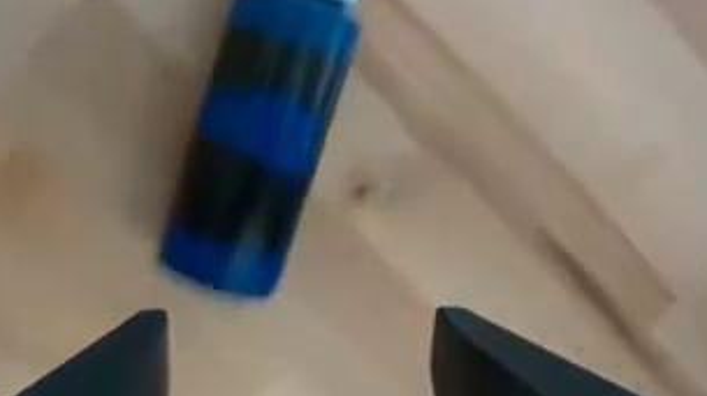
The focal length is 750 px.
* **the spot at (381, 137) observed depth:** 9 inches
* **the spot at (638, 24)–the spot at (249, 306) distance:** 6 inches
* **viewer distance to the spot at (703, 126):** 10 inches
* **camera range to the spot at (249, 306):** 9 inches
